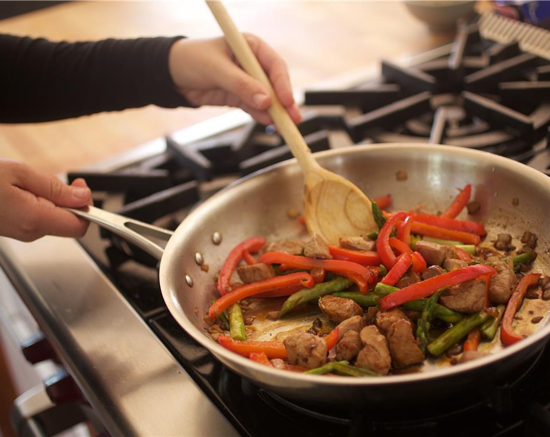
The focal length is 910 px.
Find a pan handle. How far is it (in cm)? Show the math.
Pixel: (127, 228)
Edge pixels: (66, 208), (165, 244)
Apparent size = √((165 − 66)² + (244 − 208)²) = 105 px
Real size ≈ 8.2 cm
Distance from the camera = focal length × real size / apparent size = 910 × 8.2 / 105 = 71.1 cm
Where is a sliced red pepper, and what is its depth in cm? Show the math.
Pixel: (327, 265)
Edge pixels: (263, 254), (375, 278)
Apparent size = √((375 − 263)² + (278 − 254)²) = 115 px
Real size ≈ 8.8 cm
Distance from the camera = focal length × real size / apparent size = 910 × 8.8 / 115 = 69.6 cm
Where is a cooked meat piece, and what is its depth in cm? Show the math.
Pixel: (374, 351)
Edge pixels: (368, 326), (379, 373)
Apparent size = √((379 − 368)² + (373 − 326)²) = 48 px
Real size ≈ 3.3 cm
Distance from the camera = focal length × real size / apparent size = 910 × 3.3 / 48 = 62.6 cm
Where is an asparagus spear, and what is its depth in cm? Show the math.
Pixel: (420, 304)
Edge pixels: (374, 287), (460, 318)
Apparent size = √((460 − 374)² + (318 − 287)²) = 91 px
Real size ≈ 6.5 cm
Distance from the camera = focal length × real size / apparent size = 910 × 6.5 / 91 = 65.0 cm
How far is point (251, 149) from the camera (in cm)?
91.9
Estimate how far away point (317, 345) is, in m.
0.616
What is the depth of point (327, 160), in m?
0.796
